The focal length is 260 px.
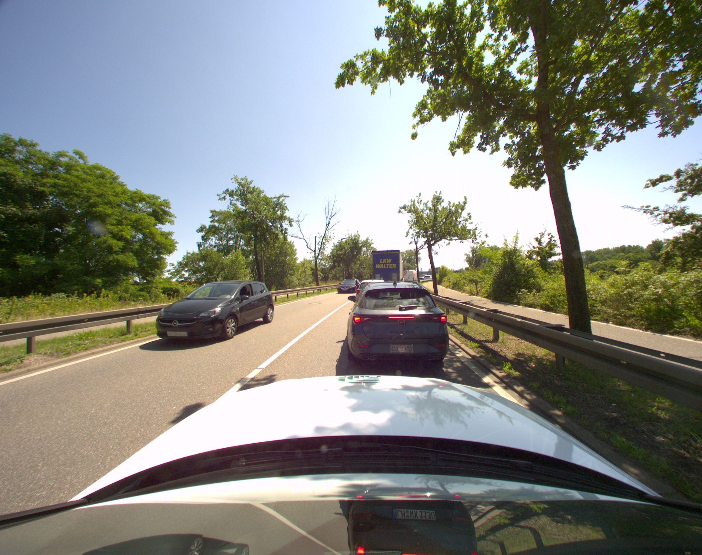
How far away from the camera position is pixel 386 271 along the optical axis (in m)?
24.2

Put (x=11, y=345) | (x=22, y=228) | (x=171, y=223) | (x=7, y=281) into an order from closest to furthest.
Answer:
(x=11, y=345) → (x=7, y=281) → (x=22, y=228) → (x=171, y=223)

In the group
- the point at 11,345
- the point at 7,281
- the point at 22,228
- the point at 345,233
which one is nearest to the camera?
the point at 11,345

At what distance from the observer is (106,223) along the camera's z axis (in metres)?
18.0

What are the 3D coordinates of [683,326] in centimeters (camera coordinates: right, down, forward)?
(683, 105, 549)

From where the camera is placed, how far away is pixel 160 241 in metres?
20.6

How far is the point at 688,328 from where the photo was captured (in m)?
5.42

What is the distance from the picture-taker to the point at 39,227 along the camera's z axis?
1638 centimetres

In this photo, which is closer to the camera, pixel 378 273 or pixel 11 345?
pixel 11 345

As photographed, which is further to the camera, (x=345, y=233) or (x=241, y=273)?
(x=345, y=233)

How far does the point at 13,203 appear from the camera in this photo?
17354 millimetres

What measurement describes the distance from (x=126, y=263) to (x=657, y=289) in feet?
84.0

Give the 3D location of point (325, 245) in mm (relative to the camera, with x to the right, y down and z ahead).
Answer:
(-3367, -3325, 28762)

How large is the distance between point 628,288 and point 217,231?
4286cm

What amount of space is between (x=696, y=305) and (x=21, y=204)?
102 ft

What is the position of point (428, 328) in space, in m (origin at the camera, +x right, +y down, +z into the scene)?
(1.08, 0.78, 3.91)

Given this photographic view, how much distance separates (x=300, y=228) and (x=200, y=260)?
12.7 m

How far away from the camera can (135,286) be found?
18.7m

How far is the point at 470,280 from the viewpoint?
21822mm

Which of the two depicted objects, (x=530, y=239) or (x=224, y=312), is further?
(x=530, y=239)

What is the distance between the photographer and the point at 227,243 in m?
39.3

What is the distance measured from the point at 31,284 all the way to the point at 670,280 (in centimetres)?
2947

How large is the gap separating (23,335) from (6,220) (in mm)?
18739
